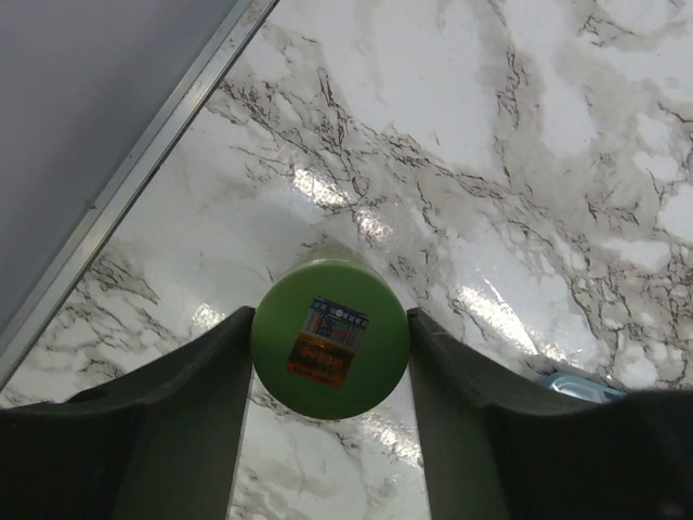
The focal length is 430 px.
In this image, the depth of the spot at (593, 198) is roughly 9.4 inches.
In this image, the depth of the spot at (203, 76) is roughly 9.0 inches.
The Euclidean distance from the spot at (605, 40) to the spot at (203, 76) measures 8.7 inches.
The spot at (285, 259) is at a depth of 9.3 inches.
